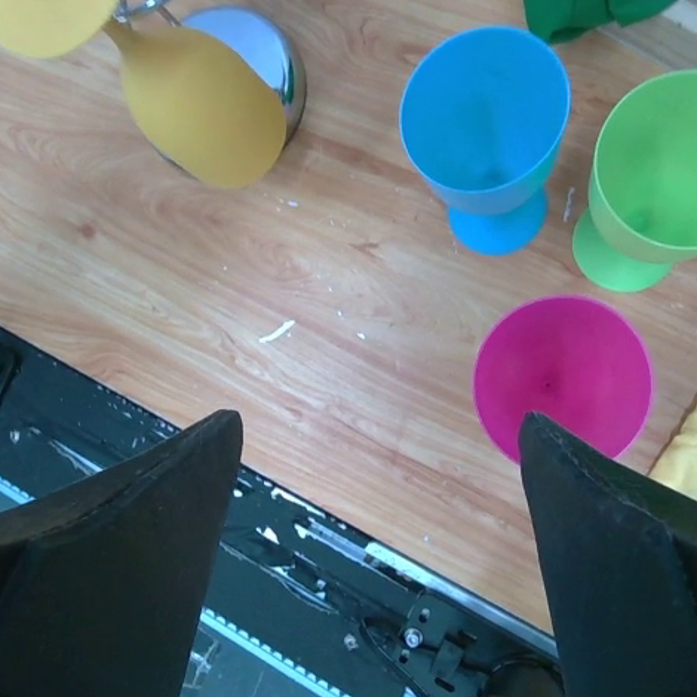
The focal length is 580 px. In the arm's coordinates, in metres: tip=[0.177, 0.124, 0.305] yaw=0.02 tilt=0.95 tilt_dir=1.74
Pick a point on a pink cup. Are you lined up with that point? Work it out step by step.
Pink cup: pixel (564, 356)
Spot straight below the gripper: (473, 403)
Offset right in the image: about 0.060 m
Offset up in the image: about 0.030 m
Image right, in the arm's axes = (cos(yaw), sin(yaw)) = (cos(0.02), sin(0.02)) = (1.000, 0.020)
Image up, in the arm's axes = (-sin(yaw), cos(yaw)) = (-0.020, 1.000)
Move = offset right * image right + offset up * image up = 0.060 * (1.000, 0.020) + 0.030 * (-0.020, 1.000) = (0.059, 0.031) m
Target = tip + move = (0.177, 0.124) + (0.059, 0.031) = (0.236, 0.155) m
Length of the move = sqrt(0.059^2 + 0.031^2) = 0.067 m
Lined up (within 0.02 m)? 0.067 >= 0.02, so no
